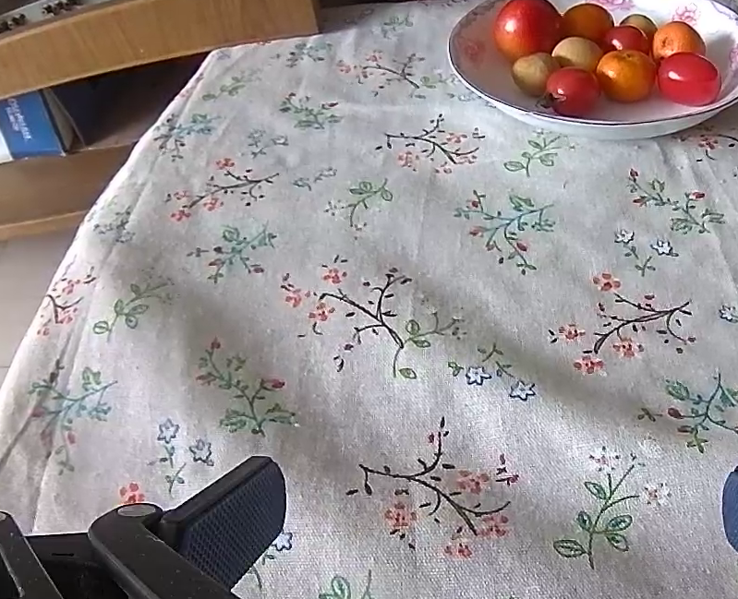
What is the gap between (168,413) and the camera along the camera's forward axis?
27.3 cm

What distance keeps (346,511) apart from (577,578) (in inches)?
3.22

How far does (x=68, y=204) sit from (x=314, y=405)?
1.696ft

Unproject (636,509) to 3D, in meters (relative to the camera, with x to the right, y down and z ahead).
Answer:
(0.090, 0.073, 0.216)

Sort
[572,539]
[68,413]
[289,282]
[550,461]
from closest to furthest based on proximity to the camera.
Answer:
[572,539]
[550,461]
[68,413]
[289,282]

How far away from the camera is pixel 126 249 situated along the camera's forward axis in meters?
0.347

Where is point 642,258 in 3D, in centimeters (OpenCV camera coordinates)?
(12.1, -1.9, 29.1)

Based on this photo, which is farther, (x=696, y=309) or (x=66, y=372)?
(x=66, y=372)

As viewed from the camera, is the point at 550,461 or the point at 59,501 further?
the point at 59,501

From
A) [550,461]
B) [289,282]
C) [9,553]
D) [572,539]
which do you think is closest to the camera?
[9,553]

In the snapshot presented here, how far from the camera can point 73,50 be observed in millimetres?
526

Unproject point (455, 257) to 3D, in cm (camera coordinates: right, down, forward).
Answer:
(3.9, -1.9, 31.3)

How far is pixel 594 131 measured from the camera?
0.313 metres

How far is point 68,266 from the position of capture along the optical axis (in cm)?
35.3

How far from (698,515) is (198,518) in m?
0.173

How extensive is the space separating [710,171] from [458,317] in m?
0.157

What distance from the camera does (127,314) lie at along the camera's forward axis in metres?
0.312

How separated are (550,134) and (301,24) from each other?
0.229m

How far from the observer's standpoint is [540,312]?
0.282 meters

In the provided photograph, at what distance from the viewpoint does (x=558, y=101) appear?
34.4 cm

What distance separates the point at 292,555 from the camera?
0.750 ft

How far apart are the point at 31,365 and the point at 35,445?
45mm
